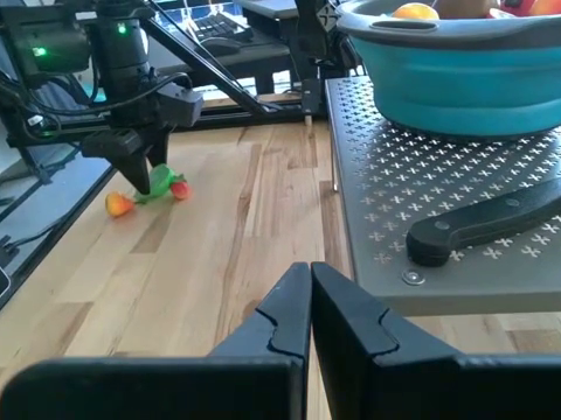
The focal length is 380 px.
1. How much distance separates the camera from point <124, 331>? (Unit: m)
That's 0.320 m.
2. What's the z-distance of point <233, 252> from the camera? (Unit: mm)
Depth: 395 mm.
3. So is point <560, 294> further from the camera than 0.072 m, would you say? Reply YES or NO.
YES
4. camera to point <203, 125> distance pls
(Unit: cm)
Close to 70.0 cm.
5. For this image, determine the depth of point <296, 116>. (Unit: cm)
Point <296, 116> sits about 68.4 cm away.
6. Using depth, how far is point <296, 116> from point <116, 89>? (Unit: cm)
~34.3 cm
